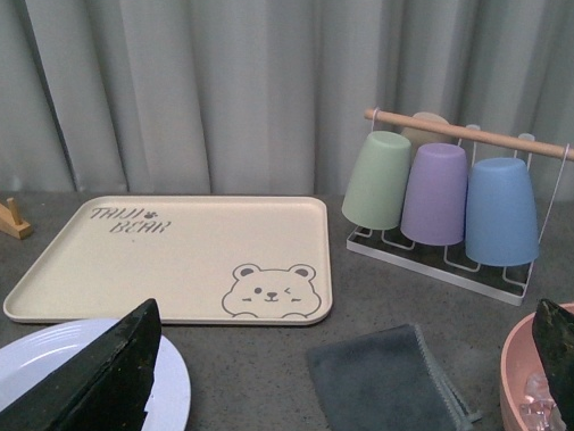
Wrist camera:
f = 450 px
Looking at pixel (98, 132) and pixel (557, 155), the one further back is pixel (98, 132).
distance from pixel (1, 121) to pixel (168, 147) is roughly 10 in
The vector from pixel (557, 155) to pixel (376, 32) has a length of 11 in.
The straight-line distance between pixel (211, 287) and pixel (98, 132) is 13 in.
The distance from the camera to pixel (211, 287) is 22 in.
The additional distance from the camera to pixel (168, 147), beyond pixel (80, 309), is 7 in.
